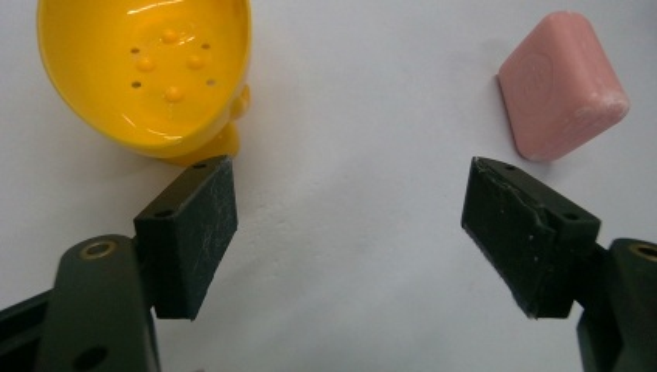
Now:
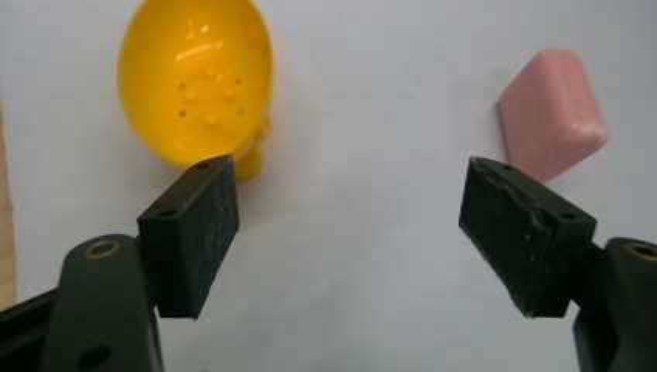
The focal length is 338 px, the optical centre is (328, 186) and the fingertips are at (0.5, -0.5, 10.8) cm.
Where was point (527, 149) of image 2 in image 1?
[536, 125]
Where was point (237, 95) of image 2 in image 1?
[206, 62]
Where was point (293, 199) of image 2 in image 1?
[278, 187]
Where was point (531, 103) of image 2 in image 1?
[539, 73]
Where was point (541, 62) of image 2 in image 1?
[549, 28]
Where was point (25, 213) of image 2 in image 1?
out of view
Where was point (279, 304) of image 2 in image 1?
[269, 304]
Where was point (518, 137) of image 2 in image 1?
[524, 111]
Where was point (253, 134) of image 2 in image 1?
[227, 108]
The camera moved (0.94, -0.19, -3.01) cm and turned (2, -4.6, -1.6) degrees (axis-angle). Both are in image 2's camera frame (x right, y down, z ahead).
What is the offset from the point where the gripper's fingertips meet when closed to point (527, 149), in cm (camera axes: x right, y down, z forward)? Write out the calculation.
Match in image 1: (536, 125)
Lens distortion: small
Corrected for the turn = (536, 125) rotated by (-2, 4.6, 1.6) degrees = (576, 141)
Parallax in x = 576 − 527 = 49 px
Pixels from centre = 576 − 328 = 248 px
Depth = (focal length × move right − pixels from centre × move ahead) / parallax = (338 × 0.94 − 248 × (-3.01)) / 49 = (317.72 − (-746.48)) / 49 = 1064.2 / 49 = 21.7 cm
Right of the camera = (x − centre x) × depth / focal length = (527 − 328) × 21.7 / 338 = 12.8 cm
Down from the camera = (y − centre y) × depth / focal length = (149 − 186) × 21.7 / 338 = -2.4 cm
From the fingertips = (right, down, depth) − fingertips = (12.8, -2.4, 21.7) − (0.5, -0.5, 10.8) = (12.3, -1.9, 10.9) cm
Would the fingertips close on that exact spot? no
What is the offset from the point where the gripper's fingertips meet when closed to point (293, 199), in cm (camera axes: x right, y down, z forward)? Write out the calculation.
Match in image 1: (278, 187)
Lens distortion: small
Corrected for the turn = (278, 187) rotated by (-2, 4.6, 1.6) degrees = (305, 198)
Parallax in x = 305 − 293 = 12 px
Pixels from centre = 305 − 328 = -23 px
Depth = (focal length × move right − pixels from centre × move ahead) / parallax = (338 × 0.94 − (-23) × (-3.01)) / 12 = (317.72 − 69.23) / 12 = 248.49 / 12 = 20.7 cm
Right of the camera = (x − centre x) × depth / focal length = (293 − 328) × 20.7 / 338 = -2.1 cm
Down from the camera = (y − centre y) × depth / focal length = (199 − 186) × 20.7 / 338 = 0.8 cm
From the fingertips = (right, down, depth) − fingertips = (-2.1, 0.8, 20.7) − (0.5, -0.5, 10.8) = (-2.6, 1.3, 9.9) cm
Would the fingertips close on that exact spot? no
